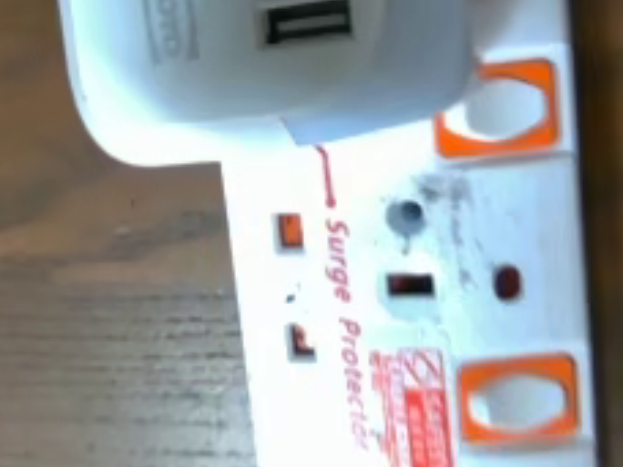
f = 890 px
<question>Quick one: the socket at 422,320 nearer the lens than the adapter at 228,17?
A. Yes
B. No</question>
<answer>B</answer>
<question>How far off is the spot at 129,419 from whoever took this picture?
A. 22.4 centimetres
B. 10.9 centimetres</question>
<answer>A</answer>
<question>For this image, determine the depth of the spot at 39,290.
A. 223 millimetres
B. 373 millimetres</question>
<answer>A</answer>
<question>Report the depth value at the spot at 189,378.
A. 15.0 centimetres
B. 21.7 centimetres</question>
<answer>B</answer>
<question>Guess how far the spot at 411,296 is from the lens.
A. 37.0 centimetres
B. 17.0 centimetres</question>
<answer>B</answer>
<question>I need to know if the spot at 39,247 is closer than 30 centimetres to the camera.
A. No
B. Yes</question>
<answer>B</answer>
